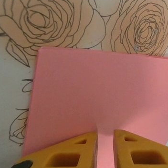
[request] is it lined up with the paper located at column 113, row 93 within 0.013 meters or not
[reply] Nope.
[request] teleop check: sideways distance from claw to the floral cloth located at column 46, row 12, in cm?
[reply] 1.8 centimeters to the left.
